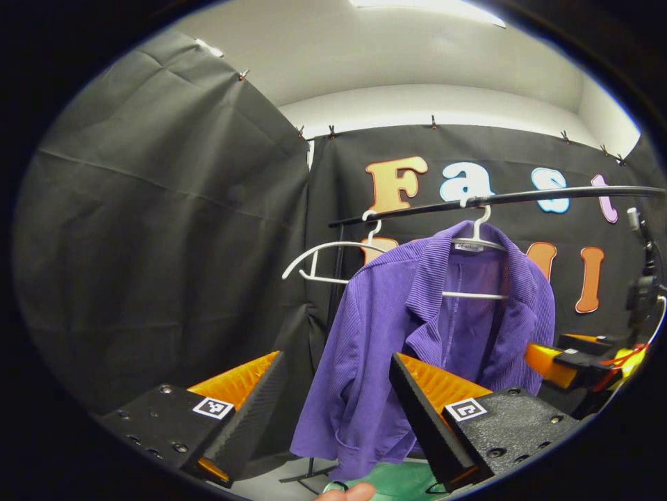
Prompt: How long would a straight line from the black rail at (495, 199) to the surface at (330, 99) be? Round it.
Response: 209 centimeters

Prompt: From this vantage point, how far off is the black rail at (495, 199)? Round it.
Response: 30 centimeters

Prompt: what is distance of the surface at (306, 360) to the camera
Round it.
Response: 91 centimeters

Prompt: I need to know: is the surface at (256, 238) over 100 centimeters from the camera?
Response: Nope

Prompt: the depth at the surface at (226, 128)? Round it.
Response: 59 centimeters

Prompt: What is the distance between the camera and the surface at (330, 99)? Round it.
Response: 167 centimeters

